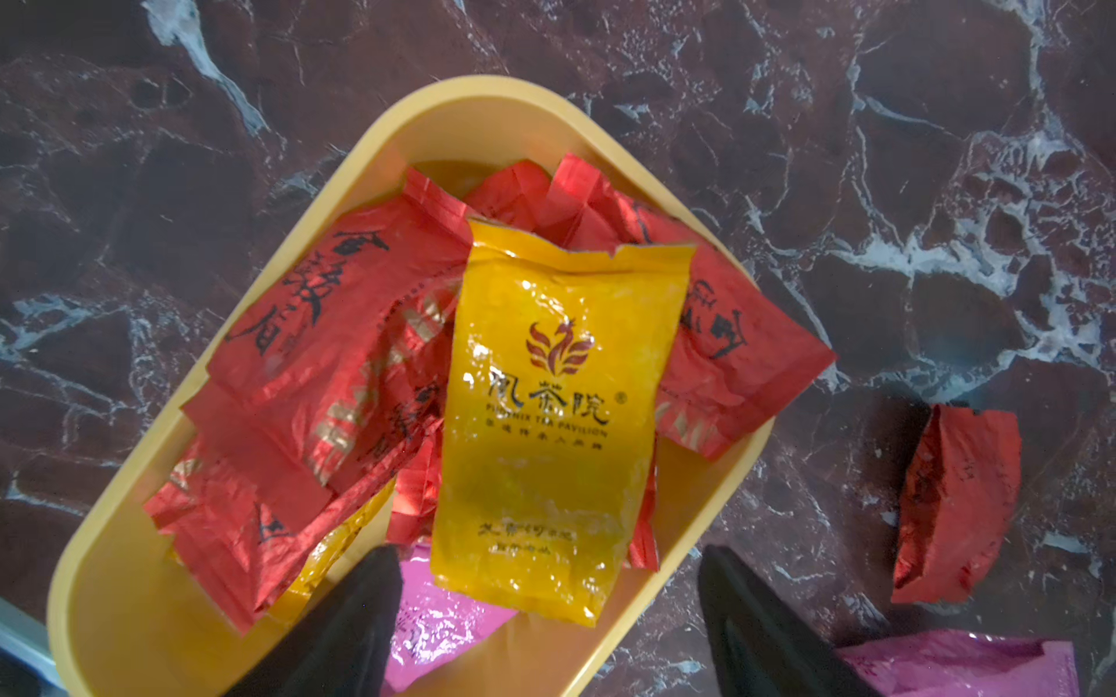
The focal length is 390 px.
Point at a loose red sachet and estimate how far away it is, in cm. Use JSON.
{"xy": [954, 507], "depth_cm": 19.5}
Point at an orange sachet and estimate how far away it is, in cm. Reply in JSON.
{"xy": [543, 421], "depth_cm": 9.7}
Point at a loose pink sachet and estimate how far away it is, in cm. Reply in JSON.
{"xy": [966, 664], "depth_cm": 19.6}
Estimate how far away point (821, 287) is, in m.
0.21
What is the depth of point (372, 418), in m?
0.11
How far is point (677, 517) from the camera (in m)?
0.14
